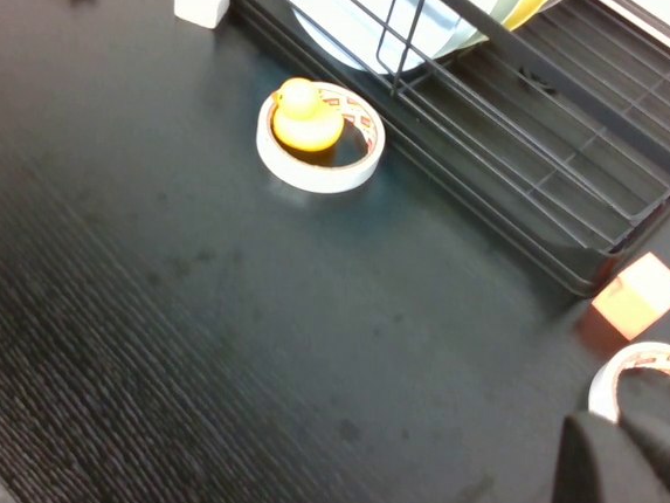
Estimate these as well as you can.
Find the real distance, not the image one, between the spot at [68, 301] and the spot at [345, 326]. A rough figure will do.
17 centimeters
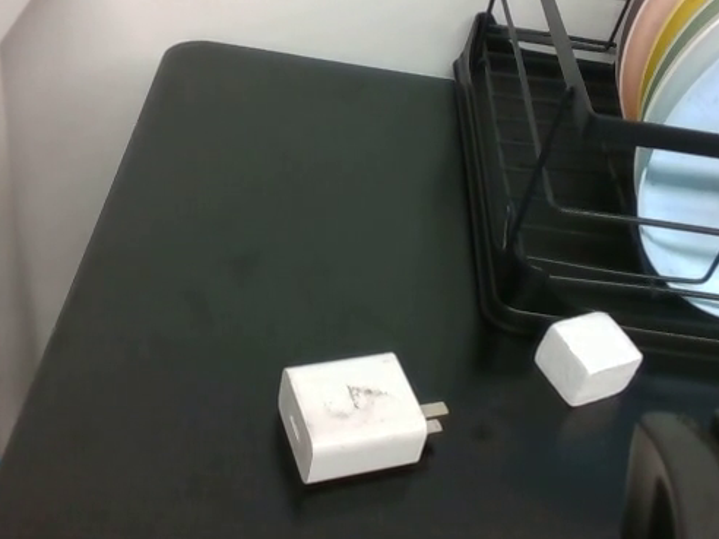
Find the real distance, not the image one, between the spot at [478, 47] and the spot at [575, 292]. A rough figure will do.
30 centimeters
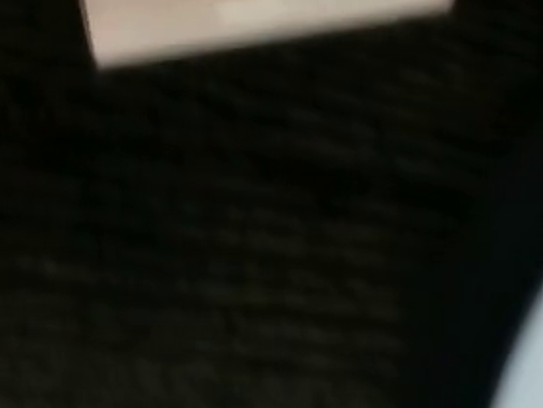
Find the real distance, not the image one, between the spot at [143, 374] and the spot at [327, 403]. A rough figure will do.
3 centimeters
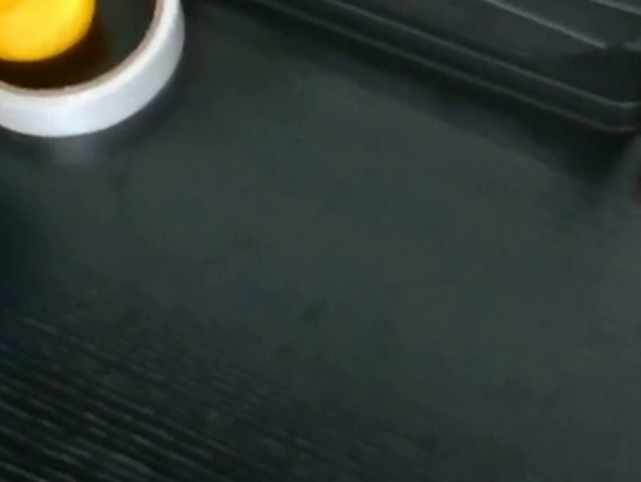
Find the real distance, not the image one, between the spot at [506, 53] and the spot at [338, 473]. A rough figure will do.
16 centimeters
